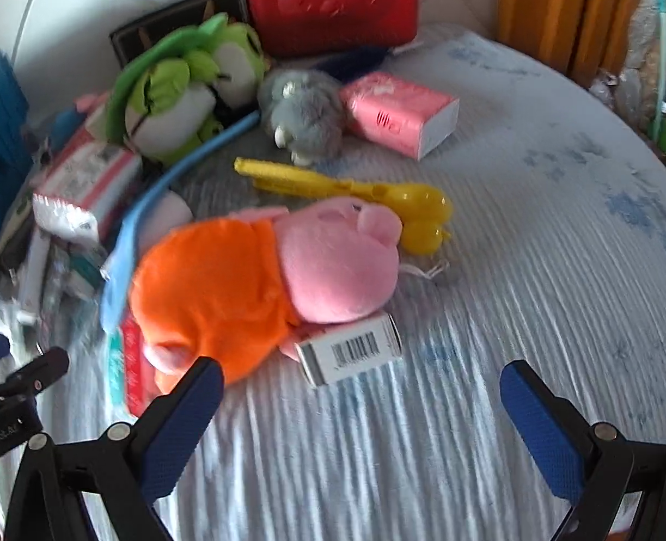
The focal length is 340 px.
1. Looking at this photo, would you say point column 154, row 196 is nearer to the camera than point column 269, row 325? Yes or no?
no
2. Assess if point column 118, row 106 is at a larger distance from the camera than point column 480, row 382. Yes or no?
yes
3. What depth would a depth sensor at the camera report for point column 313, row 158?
33.0 centimetres
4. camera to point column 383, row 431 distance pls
19.8 centimetres
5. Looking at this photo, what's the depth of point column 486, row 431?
18.6 centimetres
